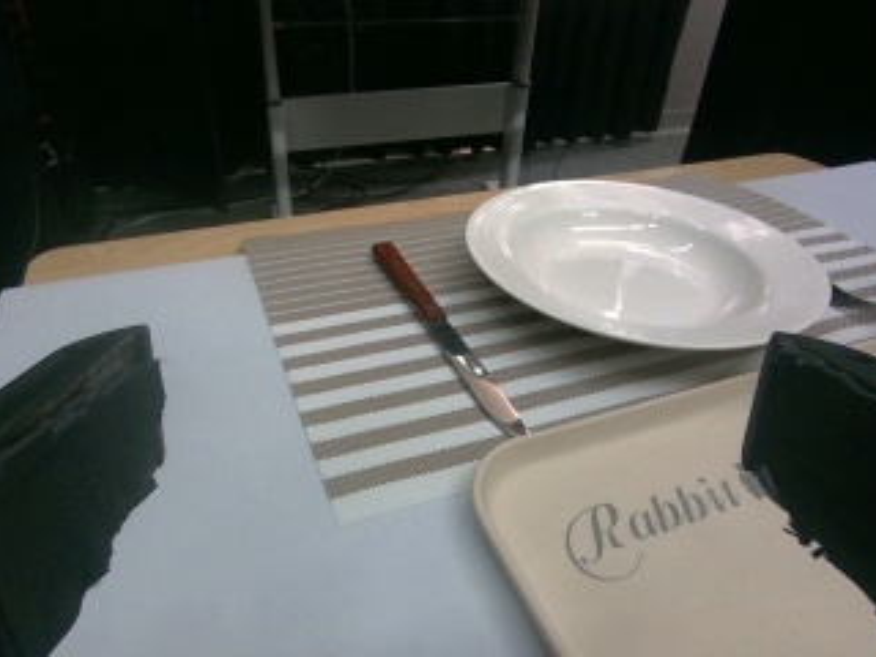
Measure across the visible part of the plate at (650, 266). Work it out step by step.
Real size ≈ 20.6 cm
Edge pixels: (468, 221), (821, 309)
Apparent size = sqrt((821 - 468)^2 + (309 - 221)^2) = 364 px
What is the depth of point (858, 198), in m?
0.530
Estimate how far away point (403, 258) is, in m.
0.423
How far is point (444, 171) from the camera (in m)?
2.279
